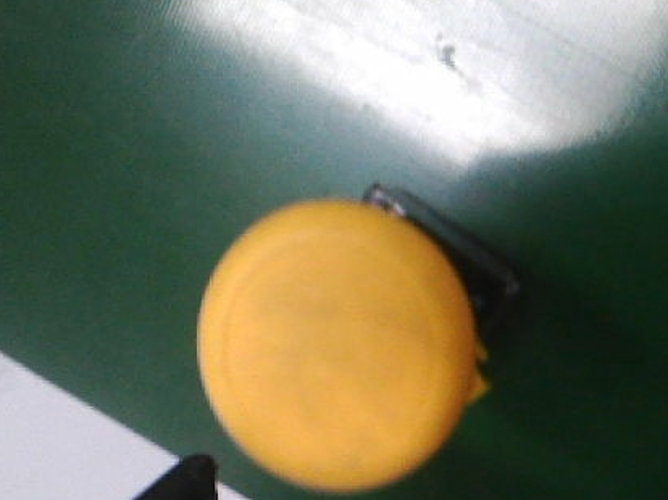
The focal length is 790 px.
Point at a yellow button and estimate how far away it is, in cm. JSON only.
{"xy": [338, 337], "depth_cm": 10.4}
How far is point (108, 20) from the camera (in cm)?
17.9
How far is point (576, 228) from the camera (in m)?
0.172
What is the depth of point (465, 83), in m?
0.171
